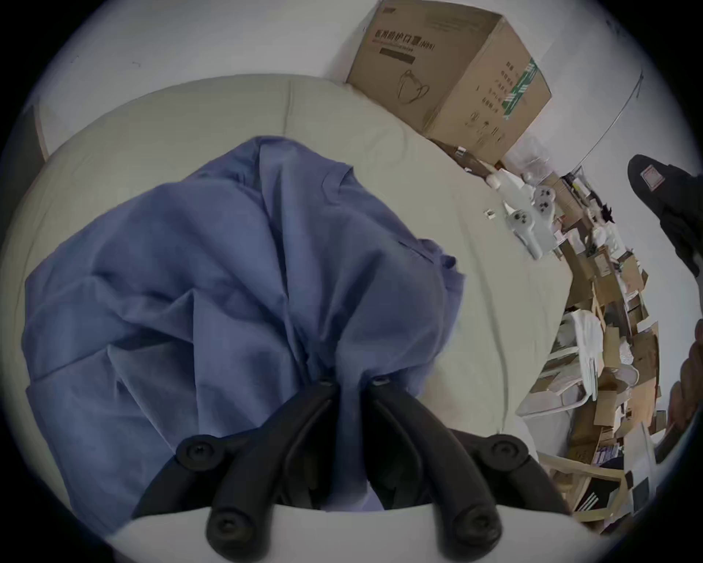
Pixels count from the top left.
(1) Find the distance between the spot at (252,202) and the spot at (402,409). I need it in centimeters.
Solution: About 15.5 centimeters, straight-line.
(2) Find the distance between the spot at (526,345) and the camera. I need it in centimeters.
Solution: I'd say 21.6 centimeters.
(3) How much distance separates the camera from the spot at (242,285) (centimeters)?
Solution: Estimated at 12.3 centimeters.
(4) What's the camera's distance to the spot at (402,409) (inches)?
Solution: The spot at (402,409) sits about 2.7 inches away.
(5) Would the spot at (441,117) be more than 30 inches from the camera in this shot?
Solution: no
